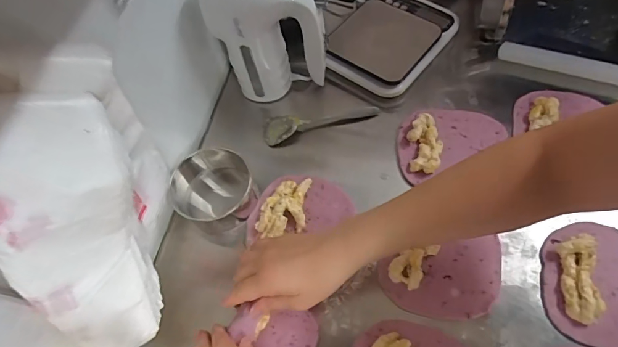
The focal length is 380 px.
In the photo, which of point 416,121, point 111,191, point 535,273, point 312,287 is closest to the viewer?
point 111,191

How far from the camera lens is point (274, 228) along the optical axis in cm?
46.2

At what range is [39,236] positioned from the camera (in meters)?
0.264

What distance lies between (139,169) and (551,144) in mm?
394

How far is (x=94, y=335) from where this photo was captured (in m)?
0.336

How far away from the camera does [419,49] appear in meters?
0.560

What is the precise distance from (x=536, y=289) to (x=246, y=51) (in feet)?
1.450

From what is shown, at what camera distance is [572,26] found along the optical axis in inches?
22.97

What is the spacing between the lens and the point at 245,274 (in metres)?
0.398

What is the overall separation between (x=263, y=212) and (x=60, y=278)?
0.226 meters

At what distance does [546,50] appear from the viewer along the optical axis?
54.8cm

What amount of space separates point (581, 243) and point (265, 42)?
434 millimetres

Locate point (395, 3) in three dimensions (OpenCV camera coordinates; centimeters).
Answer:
(14.3, -28.0, 62.6)

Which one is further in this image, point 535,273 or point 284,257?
point 535,273

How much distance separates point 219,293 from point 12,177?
0.357 m

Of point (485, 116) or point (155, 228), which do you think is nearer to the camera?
point (155, 228)

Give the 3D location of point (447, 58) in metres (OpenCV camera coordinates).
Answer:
(0.219, -0.182, 0.595)

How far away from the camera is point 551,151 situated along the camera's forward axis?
30.4cm

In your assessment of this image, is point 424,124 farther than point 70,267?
Yes

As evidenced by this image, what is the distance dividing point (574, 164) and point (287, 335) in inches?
12.68

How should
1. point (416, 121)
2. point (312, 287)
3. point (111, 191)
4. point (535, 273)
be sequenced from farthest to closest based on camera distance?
point (416, 121) → point (535, 273) → point (312, 287) → point (111, 191)

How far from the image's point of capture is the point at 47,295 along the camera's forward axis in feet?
0.953

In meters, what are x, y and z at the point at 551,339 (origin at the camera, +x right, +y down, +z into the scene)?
(0.252, 0.173, 0.383)
